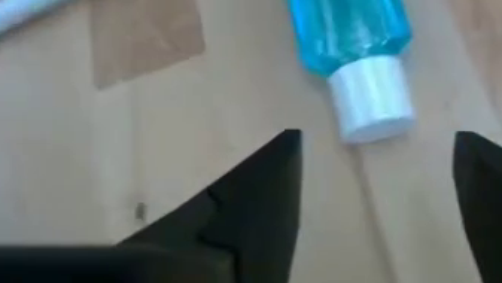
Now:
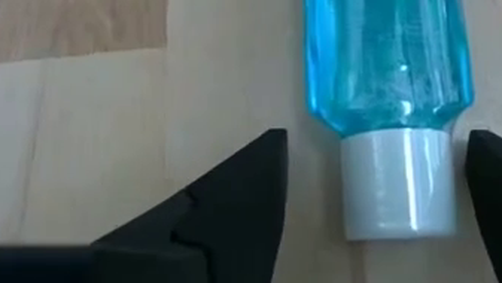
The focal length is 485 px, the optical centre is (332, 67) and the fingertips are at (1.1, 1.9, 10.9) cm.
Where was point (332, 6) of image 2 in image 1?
out of view
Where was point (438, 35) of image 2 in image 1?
out of view
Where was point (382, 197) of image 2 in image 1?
[357, 105]
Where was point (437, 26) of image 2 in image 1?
out of view
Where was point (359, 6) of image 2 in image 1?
out of view
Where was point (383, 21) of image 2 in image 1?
out of view
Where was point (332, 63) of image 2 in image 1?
[313, 30]
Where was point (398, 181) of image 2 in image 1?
[365, 92]
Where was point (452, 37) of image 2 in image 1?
out of view
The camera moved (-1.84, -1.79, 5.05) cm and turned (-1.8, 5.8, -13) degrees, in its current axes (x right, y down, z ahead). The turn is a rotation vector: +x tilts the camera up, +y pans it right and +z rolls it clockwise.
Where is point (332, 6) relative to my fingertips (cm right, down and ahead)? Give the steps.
In image 1: out of view, so can't triangulate
Depth ≈ 10.4 cm
Right of the camera = (x − centre x) × depth / focal length = (332 − 332) × 10.4 / 485 = 0.0 cm
Down from the camera = (y − centre y) × depth / focal length = (6 − 67) × 10.4 / 485 = -1.3 cm
Offset = (right, down, depth) − fingertips = (0.0, -1.3, 10.4) − (1.1, 1.9, 10.9) = (-1.1, -3.2, -0.5) cm
Between the fingers? no
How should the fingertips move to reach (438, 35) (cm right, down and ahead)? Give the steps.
In image 1: out of view, so can't triangulate
Depth ≈ 10.0 cm
Right of the camera = (x − centre x) × depth / focal length = (438 − 332) × 10.0 / 485 = 2.2 cm
Down from the camera = (y − centre y) × depth / focal length = (35 − 67) × 10.0 / 485 = -0.7 cm
Offset = (right, down, depth) − fingertips = (2.2, -0.7, 10.0) − (1.1, 1.9, 10.9) = (1.1, -2.6, -0.9) cm
Between the fingers? no
